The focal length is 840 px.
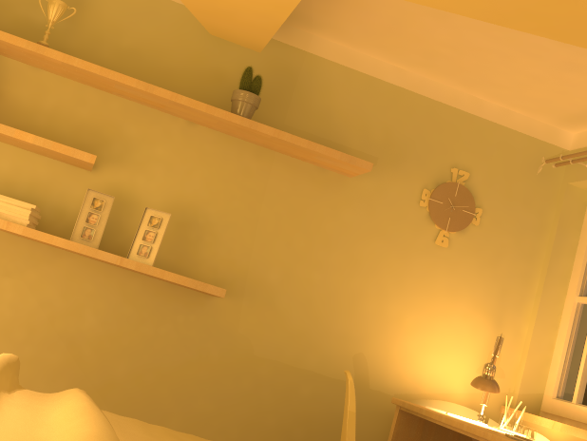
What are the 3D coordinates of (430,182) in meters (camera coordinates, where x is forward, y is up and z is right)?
(4.56, 0.21, 0.74)

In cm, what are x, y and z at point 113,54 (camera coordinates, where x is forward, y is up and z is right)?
(412, 82, -90)

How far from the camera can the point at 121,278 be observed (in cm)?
408

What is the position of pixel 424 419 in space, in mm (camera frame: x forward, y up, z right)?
(4285, -987, 647)

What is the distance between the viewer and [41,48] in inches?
147

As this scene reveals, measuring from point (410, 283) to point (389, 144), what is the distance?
0.74 meters

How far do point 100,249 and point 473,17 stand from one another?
206 centimetres

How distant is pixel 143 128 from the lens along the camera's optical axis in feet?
13.6

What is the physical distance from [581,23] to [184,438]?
196 cm

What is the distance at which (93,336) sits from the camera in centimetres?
402

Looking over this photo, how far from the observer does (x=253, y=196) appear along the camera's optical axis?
4.28 m

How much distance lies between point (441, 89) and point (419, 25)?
744mm

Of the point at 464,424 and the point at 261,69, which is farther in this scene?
the point at 261,69

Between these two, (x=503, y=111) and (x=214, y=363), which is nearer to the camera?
(x=214, y=363)

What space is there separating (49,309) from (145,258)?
0.53m

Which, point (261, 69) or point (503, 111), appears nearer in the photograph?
point (261, 69)

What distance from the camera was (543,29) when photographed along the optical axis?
305cm

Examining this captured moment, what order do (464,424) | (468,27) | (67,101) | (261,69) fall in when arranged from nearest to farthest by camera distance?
(464,424), (468,27), (67,101), (261,69)

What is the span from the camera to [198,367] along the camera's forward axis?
4.15 meters

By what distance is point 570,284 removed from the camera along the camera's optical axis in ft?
15.2

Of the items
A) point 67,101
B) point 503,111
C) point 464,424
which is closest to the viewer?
point 464,424

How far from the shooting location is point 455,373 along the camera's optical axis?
4527 millimetres

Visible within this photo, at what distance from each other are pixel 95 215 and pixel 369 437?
1788 mm
